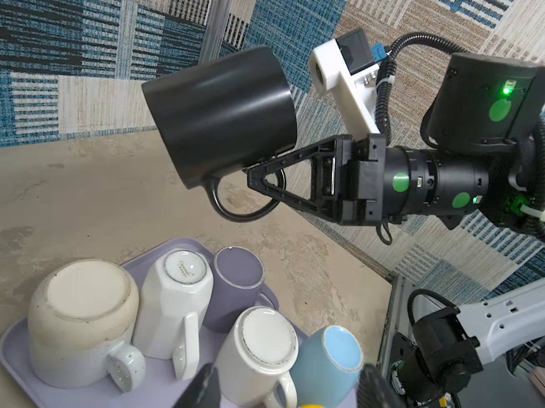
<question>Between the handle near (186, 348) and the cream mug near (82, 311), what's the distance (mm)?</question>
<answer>I get 105 mm.</answer>
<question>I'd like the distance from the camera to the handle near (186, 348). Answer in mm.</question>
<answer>Its depth is about 307 mm.</answer>
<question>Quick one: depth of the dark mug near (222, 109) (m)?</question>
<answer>It's about 0.197 m away.</answer>
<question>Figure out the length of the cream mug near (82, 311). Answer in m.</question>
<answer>It comes to about 0.120 m.</answer>
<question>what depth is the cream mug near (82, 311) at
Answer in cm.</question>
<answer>Its depth is about 25.1 cm.</answer>
